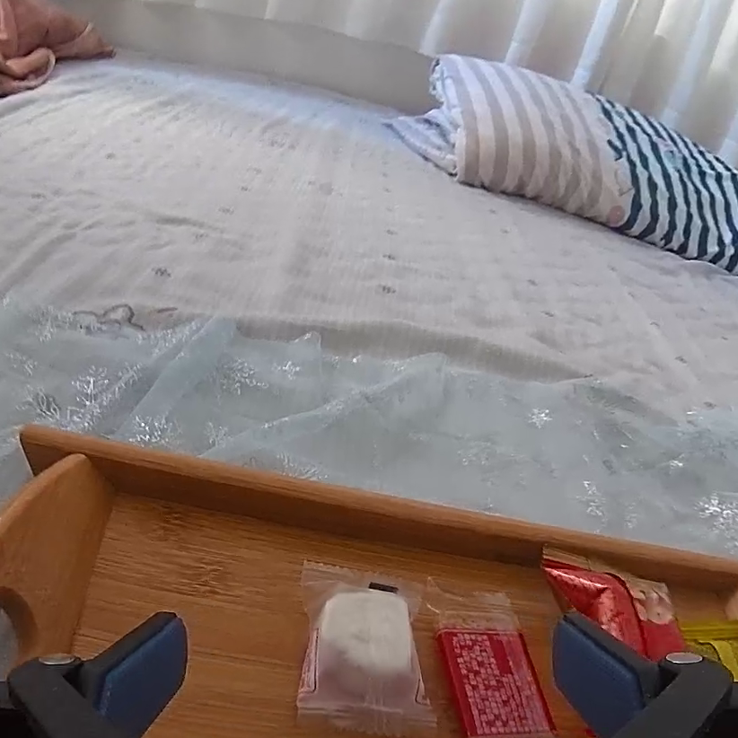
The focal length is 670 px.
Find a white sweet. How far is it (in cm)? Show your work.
Position in the image: (361, 637)
Endpoints: (315, 645), (411, 645)
Size in the image = 411 - 315 = 96 px
Real size: about 3.2 cm
Depth = focal length * real size / size in the image = 670 * 3.2 / 96 = 22.3 cm
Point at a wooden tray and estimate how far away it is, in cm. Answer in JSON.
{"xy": [117, 531], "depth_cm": 23.6}
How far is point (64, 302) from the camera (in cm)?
36.2
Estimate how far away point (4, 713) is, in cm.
8.3
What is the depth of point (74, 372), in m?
0.305
